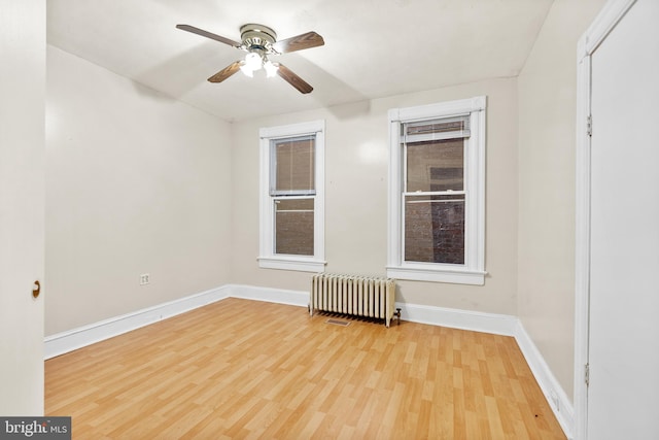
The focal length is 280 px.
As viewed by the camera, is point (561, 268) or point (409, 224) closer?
point (561, 268)

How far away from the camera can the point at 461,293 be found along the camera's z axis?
3.26 meters

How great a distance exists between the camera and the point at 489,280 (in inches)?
124

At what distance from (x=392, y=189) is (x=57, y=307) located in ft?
11.9

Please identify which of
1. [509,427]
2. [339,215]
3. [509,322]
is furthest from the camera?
[339,215]

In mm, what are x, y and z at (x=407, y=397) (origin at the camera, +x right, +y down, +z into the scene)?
(554, 1262, 2016)

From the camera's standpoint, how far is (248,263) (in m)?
4.46

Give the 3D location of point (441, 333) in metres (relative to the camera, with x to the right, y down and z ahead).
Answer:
(1.24, 1.25, 3.13)

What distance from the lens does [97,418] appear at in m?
1.76

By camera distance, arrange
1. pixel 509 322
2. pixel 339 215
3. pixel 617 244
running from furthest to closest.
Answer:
pixel 339 215 > pixel 509 322 > pixel 617 244

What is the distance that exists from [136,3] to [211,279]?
3.30 m

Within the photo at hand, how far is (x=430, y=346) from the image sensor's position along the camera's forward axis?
2.80m

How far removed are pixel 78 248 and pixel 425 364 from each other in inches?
135

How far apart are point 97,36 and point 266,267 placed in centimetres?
315

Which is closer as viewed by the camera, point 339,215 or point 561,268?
point 561,268

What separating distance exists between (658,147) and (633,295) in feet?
1.88

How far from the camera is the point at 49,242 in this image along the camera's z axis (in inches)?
99.5

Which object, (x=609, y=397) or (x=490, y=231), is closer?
(x=609, y=397)

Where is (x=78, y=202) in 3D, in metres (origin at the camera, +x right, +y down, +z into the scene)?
(-2.42, -0.17, 2.73)

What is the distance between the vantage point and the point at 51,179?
8.33ft

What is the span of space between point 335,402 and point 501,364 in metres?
1.55

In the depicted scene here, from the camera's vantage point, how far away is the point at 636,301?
3.64ft

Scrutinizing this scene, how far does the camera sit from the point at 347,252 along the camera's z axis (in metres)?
3.82
